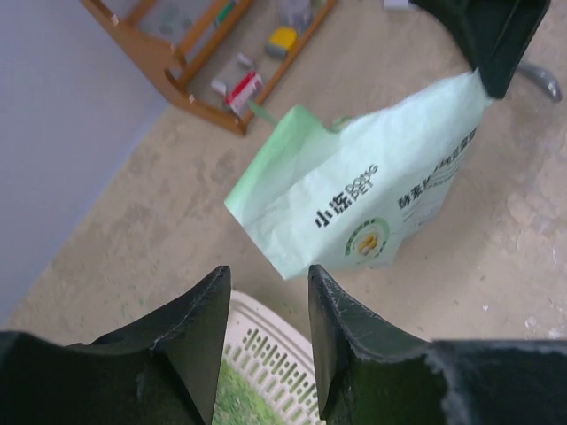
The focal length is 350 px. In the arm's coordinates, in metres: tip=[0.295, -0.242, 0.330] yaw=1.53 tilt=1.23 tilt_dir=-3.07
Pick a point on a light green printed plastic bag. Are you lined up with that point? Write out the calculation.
Light green printed plastic bag: pixel (330, 198)
Spot straight below the gripper: (352, 326)
Offset right in the image ≈ 0.012 m, after correcting for the viewing angle (in raw pixels, the point is left of the landing spot)
Offset up in the image ≈ 0.080 m
Image right, in the arm's axes = (cos(yaw), sin(yaw)) = (cos(1.53), sin(1.53)) = (0.041, 0.999)
Image up, in the arm's axes = (-sin(yaw), cos(yaw)) = (-0.999, 0.041)
Move = offset right × image right + offset up × image up = 0.012 × (0.041, 0.999) + 0.080 × (-0.999, 0.041) = (-0.079, 0.015) m
New position = tip + move = (0.295, -0.242) + (-0.079, 0.015) = (0.216, -0.227) m
Length of the move = √((-0.079)² + 0.015²) = 0.080 m
Lined up (within 0.02 m)? 0.080 ≥ 0.02, so no
